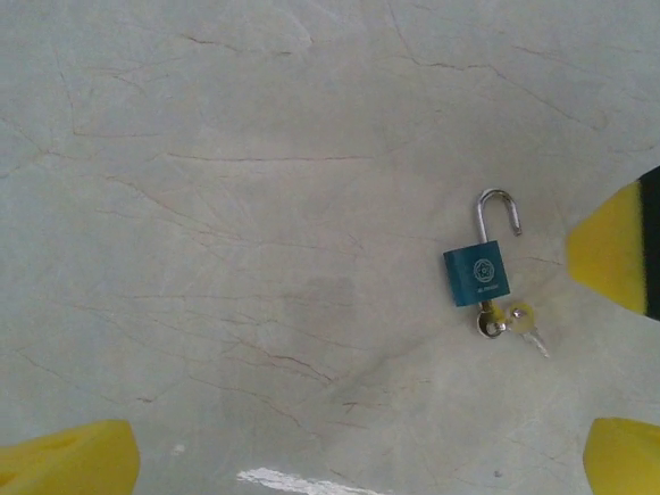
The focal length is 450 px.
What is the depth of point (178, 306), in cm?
18.8
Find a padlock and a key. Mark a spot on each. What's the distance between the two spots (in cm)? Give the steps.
Padlock: pixel (475, 267), depth ~ 18.7 cm
Key: pixel (520, 315), depth ~ 19.9 cm
Gap across the image ~ 3.2 cm
Depth gap = 19.9 - 18.7 = 1.2 cm
Straight-line distance = sqrt(gap across the image**2 + depth gap**2) = sqrt(3.2**2 + 1.2**2) = 3.4 cm
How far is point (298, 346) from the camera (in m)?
0.191
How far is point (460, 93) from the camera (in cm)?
20.4
